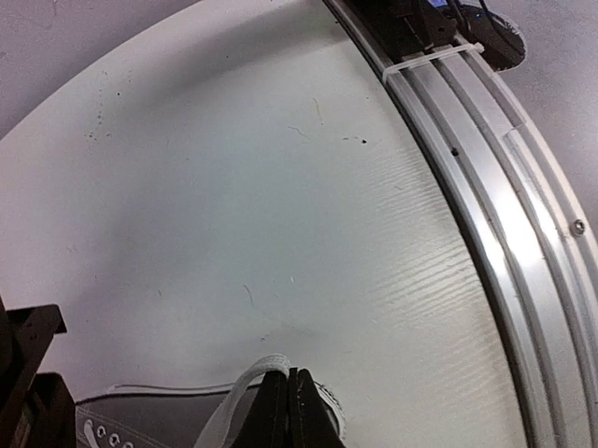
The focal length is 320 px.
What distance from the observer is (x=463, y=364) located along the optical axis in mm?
166

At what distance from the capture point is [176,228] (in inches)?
9.53

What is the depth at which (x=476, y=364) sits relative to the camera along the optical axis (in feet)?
0.537

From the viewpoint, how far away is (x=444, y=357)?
0.171m

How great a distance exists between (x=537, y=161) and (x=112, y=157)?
0.376 meters

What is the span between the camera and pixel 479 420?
15.1 cm

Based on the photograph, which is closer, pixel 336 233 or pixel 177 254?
pixel 336 233

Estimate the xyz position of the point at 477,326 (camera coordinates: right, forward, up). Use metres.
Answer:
(0.119, 0.171, -0.069)

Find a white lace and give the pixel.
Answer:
[245,385]

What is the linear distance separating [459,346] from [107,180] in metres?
0.329

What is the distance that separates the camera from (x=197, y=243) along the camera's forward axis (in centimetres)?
23.4

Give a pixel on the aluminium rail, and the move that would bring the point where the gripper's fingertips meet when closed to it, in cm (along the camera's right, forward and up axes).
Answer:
(486, 187), offset (13.0, 9.1, 7.3)

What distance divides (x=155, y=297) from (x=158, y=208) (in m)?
0.074

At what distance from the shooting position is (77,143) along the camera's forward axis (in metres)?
0.313

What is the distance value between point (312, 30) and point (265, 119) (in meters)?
0.115

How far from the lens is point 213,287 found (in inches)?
8.66

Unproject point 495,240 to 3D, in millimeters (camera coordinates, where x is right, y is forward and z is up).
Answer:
(132, 176, -14)

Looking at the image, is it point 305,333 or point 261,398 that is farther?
point 305,333

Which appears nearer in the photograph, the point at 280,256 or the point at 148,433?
the point at 148,433
